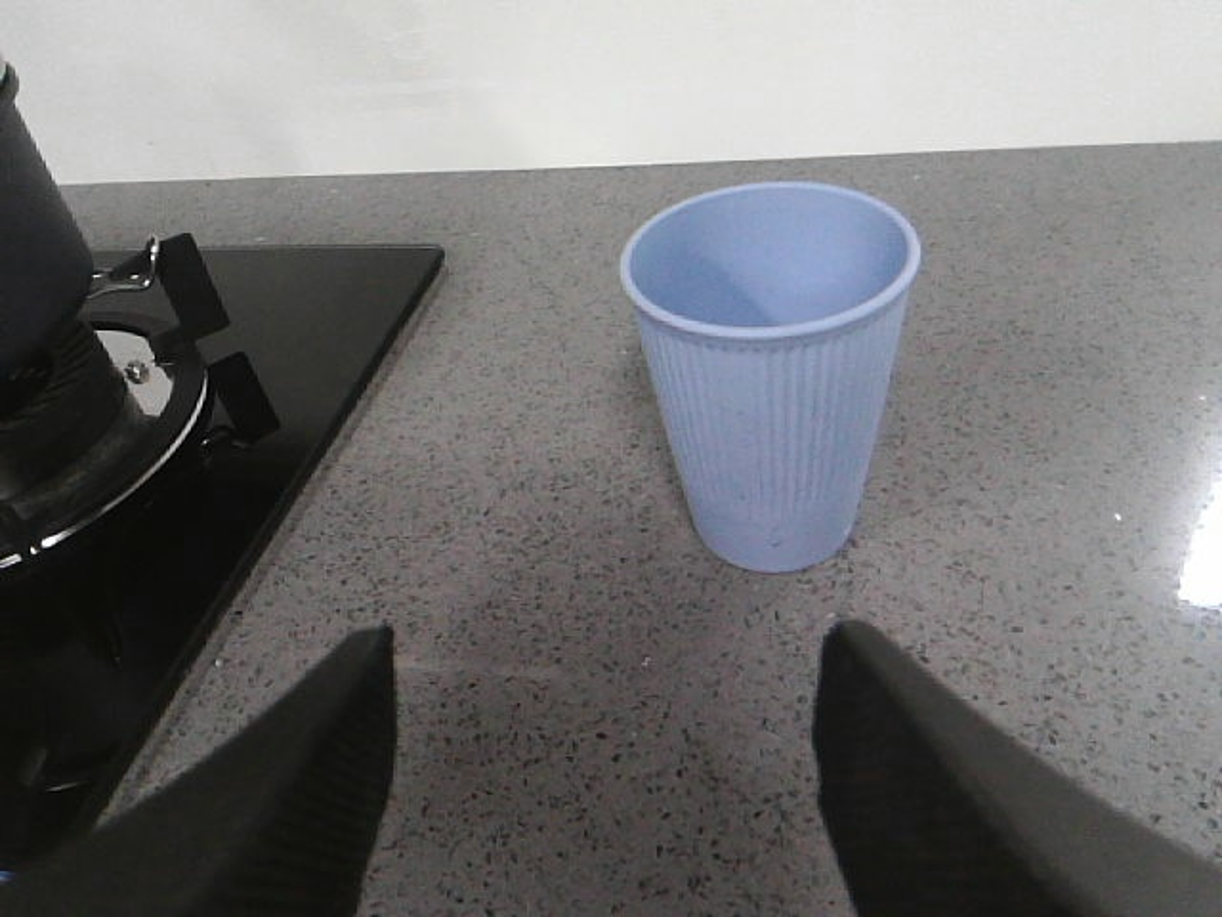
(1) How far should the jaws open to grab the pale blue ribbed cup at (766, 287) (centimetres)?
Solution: 7.1 cm wide.
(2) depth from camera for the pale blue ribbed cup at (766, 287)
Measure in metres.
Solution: Looks like 0.305 m.
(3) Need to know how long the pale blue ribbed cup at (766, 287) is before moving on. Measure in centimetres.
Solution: Best guess, 11.8 cm.
